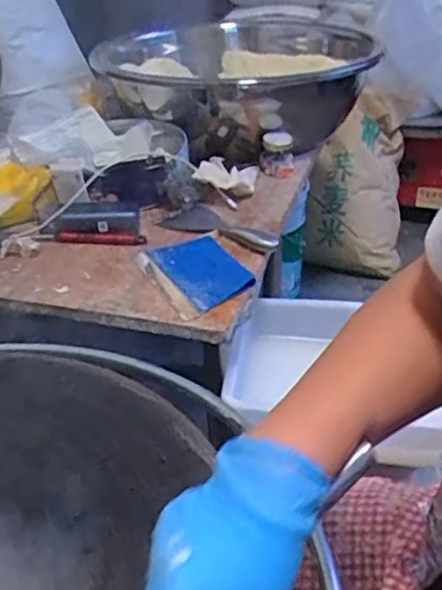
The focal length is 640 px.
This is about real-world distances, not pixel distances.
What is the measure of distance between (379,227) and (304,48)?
2.064 ft

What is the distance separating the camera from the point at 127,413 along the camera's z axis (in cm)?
64.2

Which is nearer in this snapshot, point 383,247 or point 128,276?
point 128,276

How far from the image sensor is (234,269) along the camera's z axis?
34.74 inches

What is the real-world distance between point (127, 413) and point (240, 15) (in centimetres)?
155.2

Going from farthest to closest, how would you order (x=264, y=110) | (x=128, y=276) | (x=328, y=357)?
(x=264, y=110) > (x=128, y=276) > (x=328, y=357)

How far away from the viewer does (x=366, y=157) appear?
5.951 feet

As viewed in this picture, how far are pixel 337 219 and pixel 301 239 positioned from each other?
0.125 m

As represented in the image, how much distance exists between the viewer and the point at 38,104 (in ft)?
4.557

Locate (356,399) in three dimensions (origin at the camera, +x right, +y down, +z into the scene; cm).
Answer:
(8.0, 6.2, 38.1)

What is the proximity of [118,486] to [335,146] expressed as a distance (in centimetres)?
140.2

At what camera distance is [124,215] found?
3.295 feet

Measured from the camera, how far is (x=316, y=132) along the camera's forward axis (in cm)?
124.0

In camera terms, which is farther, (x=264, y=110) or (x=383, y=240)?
(x=383, y=240)

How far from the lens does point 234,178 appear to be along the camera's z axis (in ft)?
3.473

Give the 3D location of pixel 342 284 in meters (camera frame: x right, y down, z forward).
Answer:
(0.340, -0.030, 1.805)

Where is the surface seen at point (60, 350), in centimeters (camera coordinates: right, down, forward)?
(-19.9, 6.9, 78.6)

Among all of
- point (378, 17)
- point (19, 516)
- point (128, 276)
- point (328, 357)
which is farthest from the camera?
point (378, 17)

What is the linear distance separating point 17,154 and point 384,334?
0.812 metres

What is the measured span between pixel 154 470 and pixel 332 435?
0.252 meters

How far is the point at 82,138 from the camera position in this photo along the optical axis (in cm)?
116.0

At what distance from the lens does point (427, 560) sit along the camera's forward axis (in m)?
0.346

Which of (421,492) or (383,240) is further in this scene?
(383,240)
